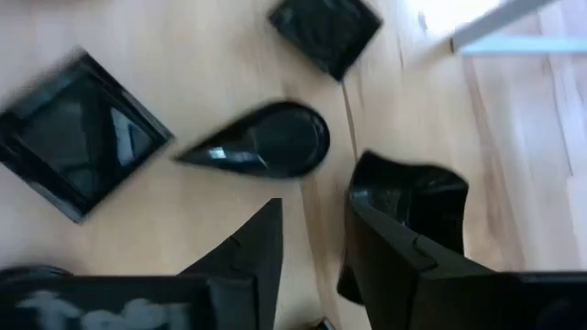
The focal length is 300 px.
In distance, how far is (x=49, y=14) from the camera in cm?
15.7

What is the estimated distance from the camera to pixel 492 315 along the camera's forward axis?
0.131 feet

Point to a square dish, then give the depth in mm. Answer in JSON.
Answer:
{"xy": [408, 205], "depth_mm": 193}

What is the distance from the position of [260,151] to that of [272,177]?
1.7cm

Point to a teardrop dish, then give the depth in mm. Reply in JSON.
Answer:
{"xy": [265, 139], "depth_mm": 176}

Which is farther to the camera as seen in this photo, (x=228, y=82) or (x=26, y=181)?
(x=228, y=82)

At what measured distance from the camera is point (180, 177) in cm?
17.2

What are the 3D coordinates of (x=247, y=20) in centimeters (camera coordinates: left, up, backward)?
(2.9, 9.2, -19.2)

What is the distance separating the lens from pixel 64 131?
14.7 cm

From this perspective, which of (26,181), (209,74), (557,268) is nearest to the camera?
(26,181)

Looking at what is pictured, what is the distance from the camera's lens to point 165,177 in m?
0.169

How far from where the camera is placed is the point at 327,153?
203 millimetres

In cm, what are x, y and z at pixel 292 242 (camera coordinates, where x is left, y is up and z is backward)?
(0.0, -5.0, -19.0)

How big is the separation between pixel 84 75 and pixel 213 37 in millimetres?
74

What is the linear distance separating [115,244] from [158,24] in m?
0.127

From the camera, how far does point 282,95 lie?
0.643 ft

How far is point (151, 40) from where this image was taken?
17.2 cm

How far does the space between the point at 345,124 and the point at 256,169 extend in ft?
0.246

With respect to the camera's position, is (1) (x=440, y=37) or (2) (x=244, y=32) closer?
(2) (x=244, y=32)
